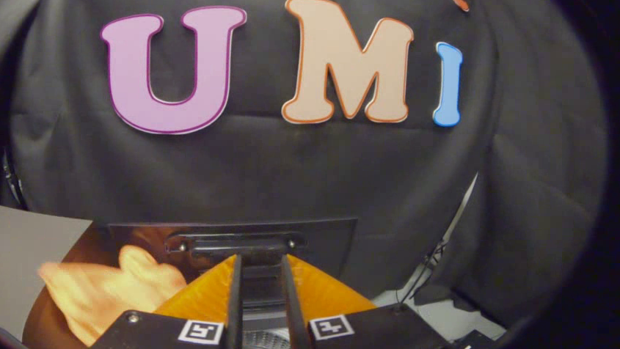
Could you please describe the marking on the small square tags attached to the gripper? Black-and-white square code patterns
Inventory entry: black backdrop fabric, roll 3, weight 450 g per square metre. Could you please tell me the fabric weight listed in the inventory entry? The listed fabric weight is 450 g per square metre.
Where along the depth axis is the black handle bar seen at (x=235, y=246), counting from the camera? Tell me briefly. Its depth is about 27.9 cm.
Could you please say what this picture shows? A gripper with two orange and black fingers is in front of a dark cloth backdrop with colourful cut-out letters on it.
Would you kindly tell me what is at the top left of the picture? A purple letter U
